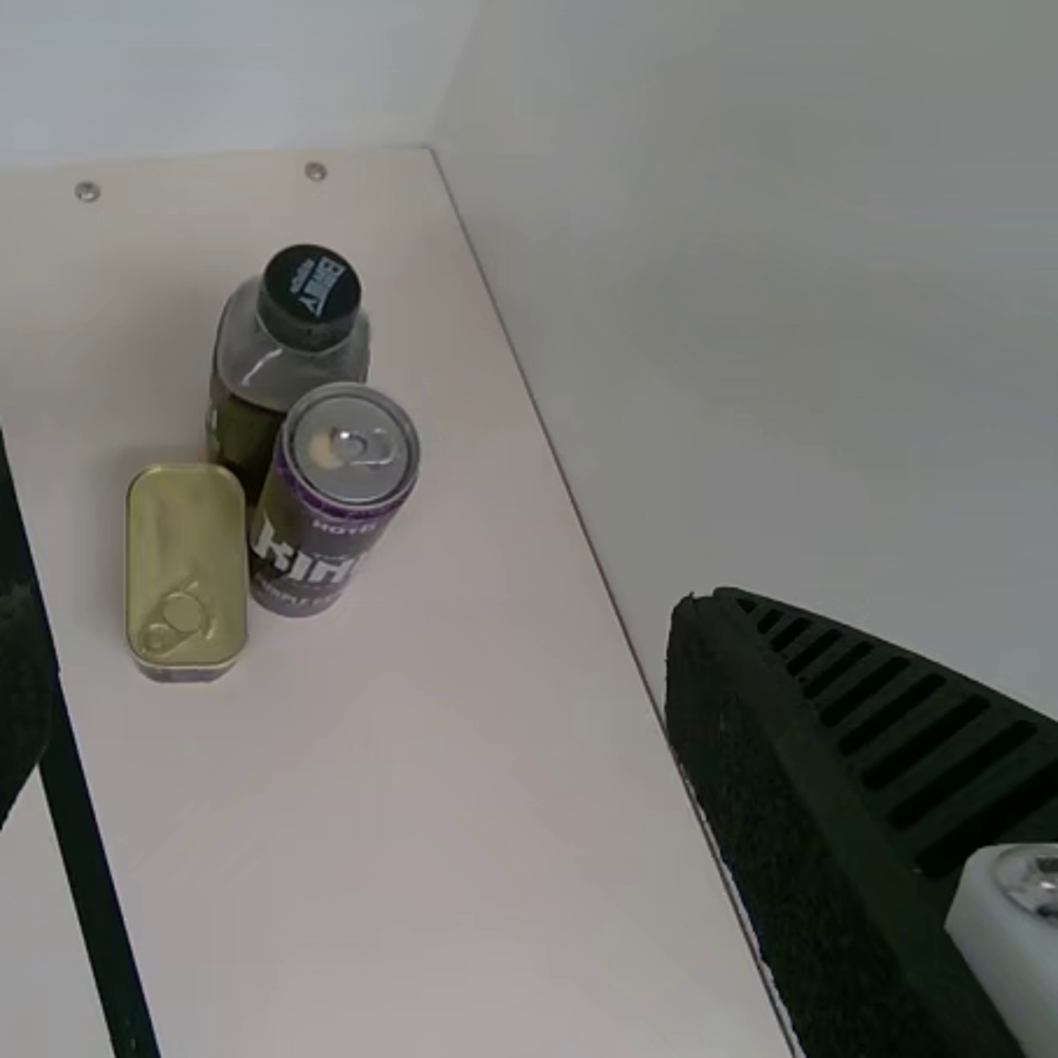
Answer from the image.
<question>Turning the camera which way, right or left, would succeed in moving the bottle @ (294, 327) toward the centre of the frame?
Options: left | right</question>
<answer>left</answer>
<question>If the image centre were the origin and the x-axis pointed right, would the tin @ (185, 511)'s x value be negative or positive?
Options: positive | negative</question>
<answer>negative</answer>
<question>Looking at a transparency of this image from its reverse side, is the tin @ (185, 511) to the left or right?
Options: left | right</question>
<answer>right</answer>
